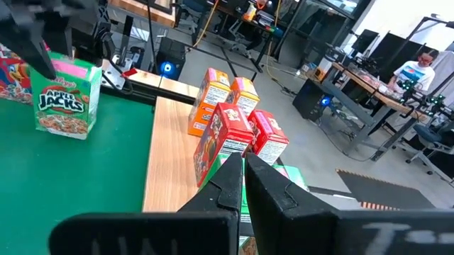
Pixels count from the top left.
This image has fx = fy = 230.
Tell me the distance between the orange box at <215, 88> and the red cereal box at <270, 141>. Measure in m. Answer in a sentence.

Measured in 3D, the distance from the orange box at <215, 88> to the red cereal box at <270, 141> is 0.143 metres.

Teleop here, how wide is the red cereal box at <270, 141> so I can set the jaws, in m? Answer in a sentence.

The red cereal box at <270, 141> has a width of 0.051 metres.

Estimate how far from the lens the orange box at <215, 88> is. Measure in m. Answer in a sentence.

The distance from the camera to the orange box at <215, 88> is 0.410 metres.

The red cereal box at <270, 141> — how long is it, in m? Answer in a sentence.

End to end, the red cereal box at <270, 141> spans about 0.082 metres.

